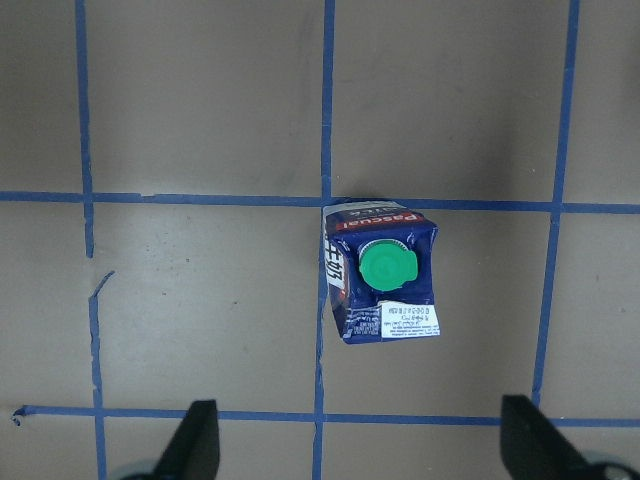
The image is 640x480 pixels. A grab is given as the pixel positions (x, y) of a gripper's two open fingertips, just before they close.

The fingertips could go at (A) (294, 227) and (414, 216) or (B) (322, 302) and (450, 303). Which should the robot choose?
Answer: B

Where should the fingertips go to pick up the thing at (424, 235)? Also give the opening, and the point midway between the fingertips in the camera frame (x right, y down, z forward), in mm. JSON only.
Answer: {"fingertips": [[322, 278], [442, 268]], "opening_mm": 82, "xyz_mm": [39, 25, 318]}

